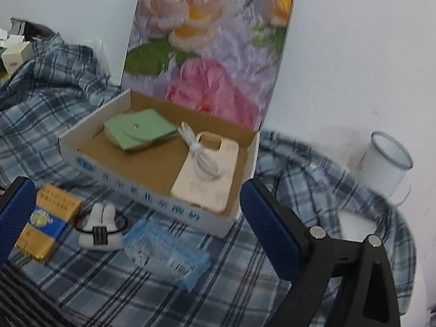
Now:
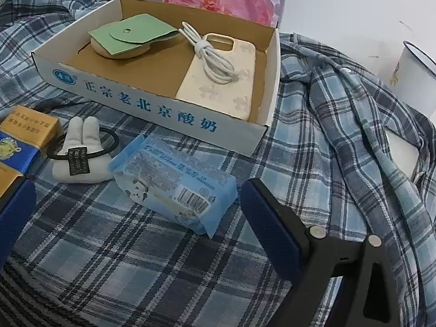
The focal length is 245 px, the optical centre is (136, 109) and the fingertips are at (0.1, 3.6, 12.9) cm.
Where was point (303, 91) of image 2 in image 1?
[273, 184]
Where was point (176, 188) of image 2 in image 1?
[169, 259]
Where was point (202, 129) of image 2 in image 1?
[189, 218]
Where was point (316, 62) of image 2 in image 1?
[287, 161]
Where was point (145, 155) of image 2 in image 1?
[148, 236]
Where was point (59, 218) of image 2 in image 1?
[82, 273]
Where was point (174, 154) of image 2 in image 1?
[168, 236]
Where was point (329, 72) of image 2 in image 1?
[296, 171]
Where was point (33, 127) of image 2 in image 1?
[62, 204]
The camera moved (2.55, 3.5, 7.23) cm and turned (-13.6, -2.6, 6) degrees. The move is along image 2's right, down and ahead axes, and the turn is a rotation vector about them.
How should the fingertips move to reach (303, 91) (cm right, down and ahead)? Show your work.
Same point in image 1: (273, 184)
Lens distortion: too large to triangulate
Depth ≈ 22.9 cm
Right of the camera ≈ 18.7 cm
Down from the camera ≈ -2.1 cm
From the fingertips = (right, down, depth) − fingertips = (18.7, -2.1, 22.9) − (0.1, 3.6, 12.9) = (18.6, -5.7, 10.0) cm
Would closing now pinch that exact spot? no
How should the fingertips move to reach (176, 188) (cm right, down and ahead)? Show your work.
Same point in image 1: (169, 259)
Lens distortion: too large to triangulate
Depth ≈ 14.1 cm
Right of the camera ≈ 2.4 cm
Down from the camera ≈ 4.8 cm
From the fingertips = (right, down, depth) − fingertips = (2.4, 4.8, 14.1) − (0.1, 3.6, 12.9) = (2.3, 1.2, 1.2) cm
Would closing now pinch that exact spot? maybe
